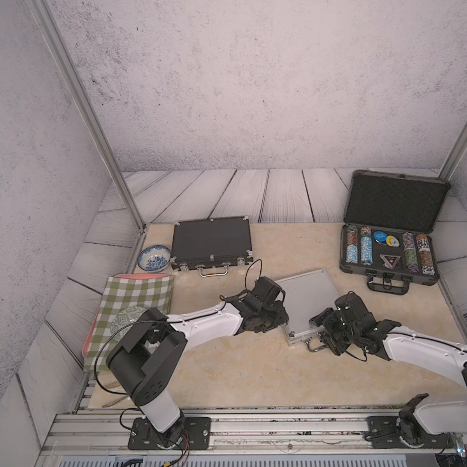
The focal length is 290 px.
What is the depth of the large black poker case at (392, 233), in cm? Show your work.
Actual size ≈ 42.6 cm
Edges: (384, 293), (401, 173)
Apparent size = √((401 - 384)² + (293 - 173)²) = 121 px
Depth = focal length × actual size / apparent size = 290 × 42.6 / 121 = 102.1 cm
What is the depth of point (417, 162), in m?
1.055
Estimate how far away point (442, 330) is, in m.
0.925
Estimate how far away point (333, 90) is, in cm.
87.6
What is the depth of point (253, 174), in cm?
109.1
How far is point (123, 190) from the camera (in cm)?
110.9
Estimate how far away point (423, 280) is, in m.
1.006
